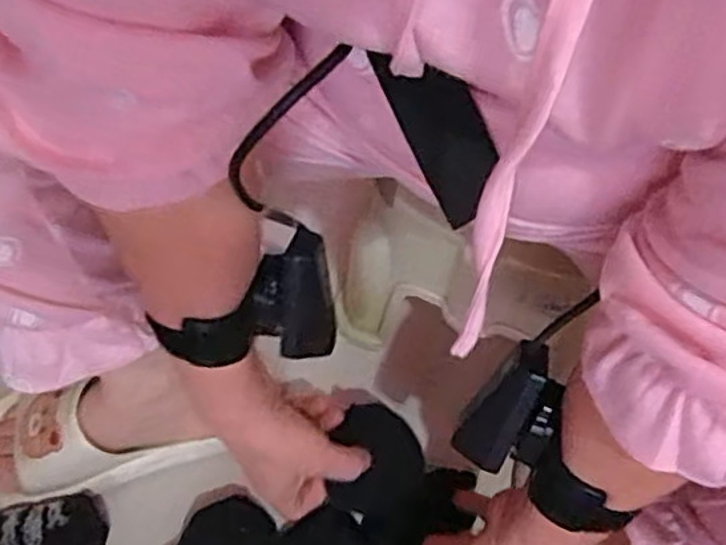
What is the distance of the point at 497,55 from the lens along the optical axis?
24.7 centimetres

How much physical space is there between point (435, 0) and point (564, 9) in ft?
0.20

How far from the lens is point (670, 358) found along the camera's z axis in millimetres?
283

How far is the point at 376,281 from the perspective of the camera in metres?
0.63

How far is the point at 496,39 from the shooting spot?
0.24 meters

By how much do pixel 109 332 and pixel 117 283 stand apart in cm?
3.5

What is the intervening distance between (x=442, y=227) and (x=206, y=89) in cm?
26.3

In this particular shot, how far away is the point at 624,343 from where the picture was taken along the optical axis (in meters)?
0.32

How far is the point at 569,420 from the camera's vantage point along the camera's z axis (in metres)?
0.37

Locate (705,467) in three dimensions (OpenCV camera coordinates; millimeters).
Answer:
(137, 78, 294)

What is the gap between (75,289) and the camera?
0.47m

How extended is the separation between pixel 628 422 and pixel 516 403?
0.282 feet

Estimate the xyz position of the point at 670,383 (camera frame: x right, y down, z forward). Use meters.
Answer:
(0.121, 0.044, 0.294)

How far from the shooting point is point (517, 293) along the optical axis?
1.727 ft

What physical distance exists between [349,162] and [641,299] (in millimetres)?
210

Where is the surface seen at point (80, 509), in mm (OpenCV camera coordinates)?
(-218, 187, 604)

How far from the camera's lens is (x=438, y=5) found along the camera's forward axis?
24.3 centimetres

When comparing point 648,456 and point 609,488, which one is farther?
point 609,488

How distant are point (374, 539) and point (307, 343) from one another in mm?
228
